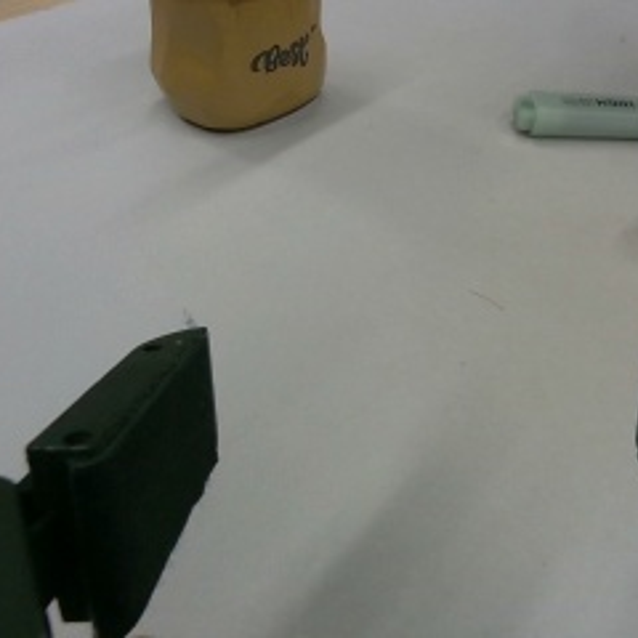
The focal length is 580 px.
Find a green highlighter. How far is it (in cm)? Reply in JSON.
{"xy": [602, 115], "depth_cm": 28.4}
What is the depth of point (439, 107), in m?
0.30
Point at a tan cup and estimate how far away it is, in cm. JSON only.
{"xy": [237, 62], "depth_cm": 24.9}
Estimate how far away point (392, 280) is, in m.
0.21
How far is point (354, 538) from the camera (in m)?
0.15
